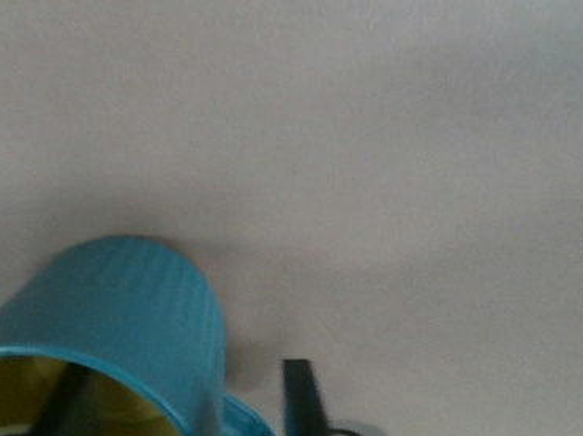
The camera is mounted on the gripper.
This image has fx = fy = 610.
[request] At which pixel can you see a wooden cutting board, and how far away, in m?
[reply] No wooden cutting board in view, so I can't say.
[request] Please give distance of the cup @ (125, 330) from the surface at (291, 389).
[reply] It comes to 0.041 metres.
